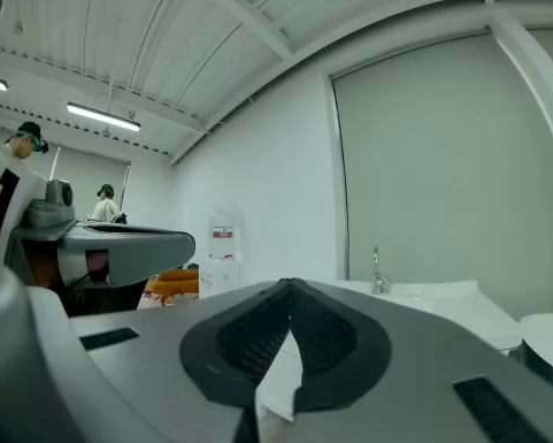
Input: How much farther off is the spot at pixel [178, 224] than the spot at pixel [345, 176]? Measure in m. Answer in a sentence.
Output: Relative to the camera, the spot at pixel [178, 224] is deeper than the spot at pixel [345, 176] by 2.13 m.
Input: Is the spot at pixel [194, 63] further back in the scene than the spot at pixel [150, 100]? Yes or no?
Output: no
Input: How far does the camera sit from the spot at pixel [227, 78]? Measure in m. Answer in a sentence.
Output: Judging by eye, the spot at pixel [227, 78] is 1.68 m from the camera.
